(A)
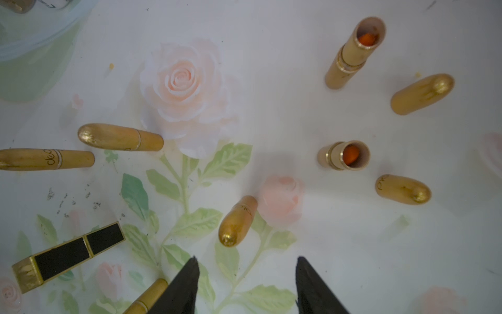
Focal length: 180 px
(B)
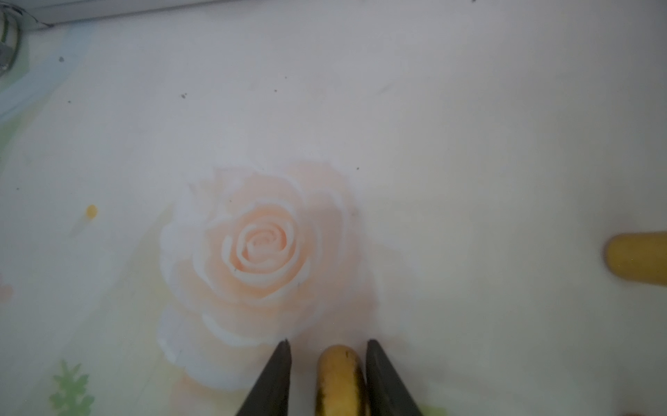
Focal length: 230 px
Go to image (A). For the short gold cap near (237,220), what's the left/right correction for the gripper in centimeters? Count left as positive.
0.7
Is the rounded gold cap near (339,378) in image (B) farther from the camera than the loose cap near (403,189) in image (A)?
No.
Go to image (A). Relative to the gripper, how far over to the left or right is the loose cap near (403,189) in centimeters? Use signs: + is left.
-11.0
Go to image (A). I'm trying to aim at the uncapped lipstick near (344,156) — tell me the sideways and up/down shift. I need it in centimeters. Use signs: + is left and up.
(-5.9, 4.4)
